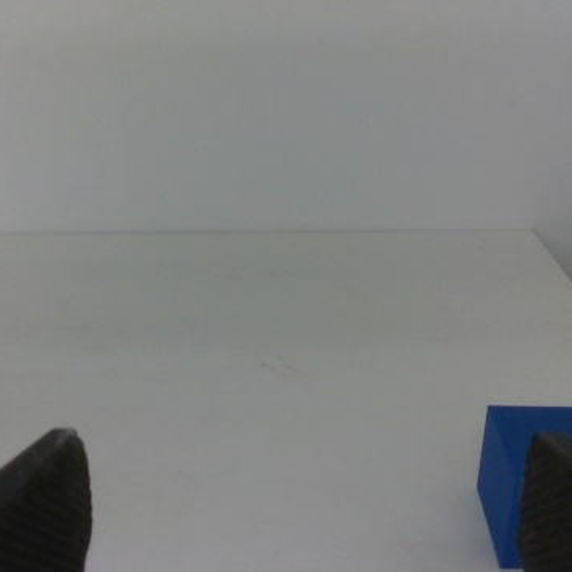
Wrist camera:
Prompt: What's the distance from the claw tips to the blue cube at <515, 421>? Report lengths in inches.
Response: 8.9

